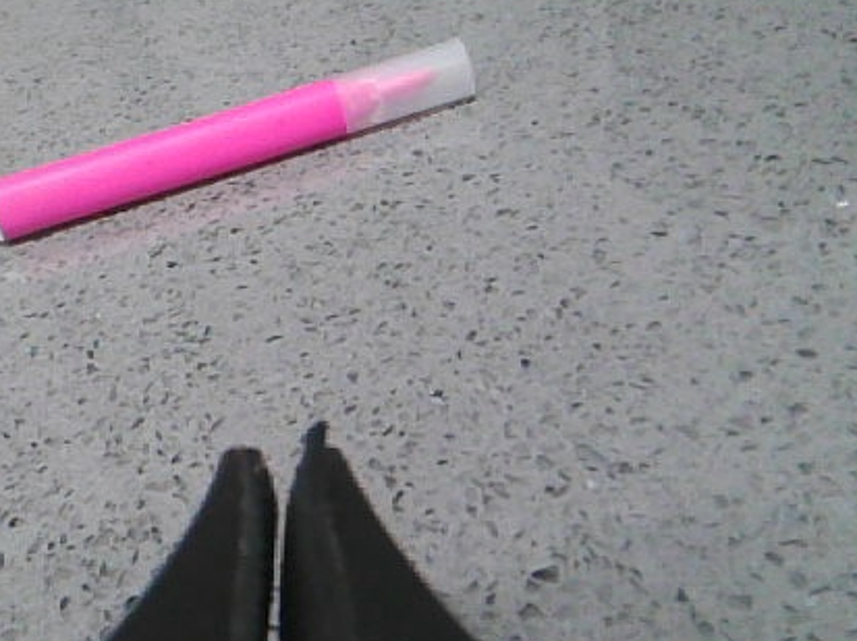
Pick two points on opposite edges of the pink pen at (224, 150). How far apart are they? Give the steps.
Physical span ≈ 1.6 cm
Edges: (213, 114), (231, 171)
Span in the image = √((231 - 213)² + (171 - 114)²) = 60 px
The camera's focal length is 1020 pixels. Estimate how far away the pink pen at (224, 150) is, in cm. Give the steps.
Distance = focal length · physical span / span in the image = 1020 · 1.6 / 60 = 27.2 cm
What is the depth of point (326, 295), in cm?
21.6
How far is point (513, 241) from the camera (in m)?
0.22
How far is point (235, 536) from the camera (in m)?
0.09
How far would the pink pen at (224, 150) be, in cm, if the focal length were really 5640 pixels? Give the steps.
Distance = focal length · physical span / span in the image = 5640 · 1.6 / 60 = 150.4 cm
